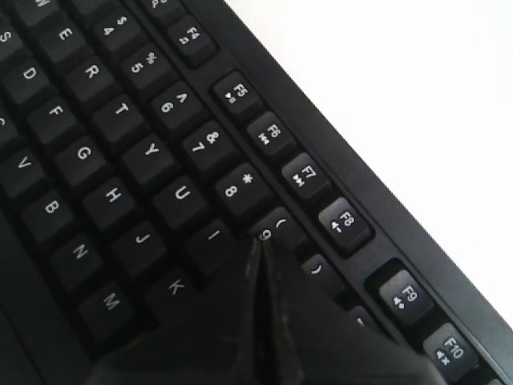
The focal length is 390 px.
how much up/down does the arm need to go, in the tool frame, to face the keyboard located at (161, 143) straight on
(in centimeters) Roughly is fine. Answer in JSON. Positive means down.
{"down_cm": -4}
Project the fingertip-to-keyboard vector onto the approach axis: how long is it? (in centimeters) Roughly is fine. Answer in JSON.
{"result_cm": 3}
Is the keyboard to your left, gripper-wise? Answer in JSON.
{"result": true}
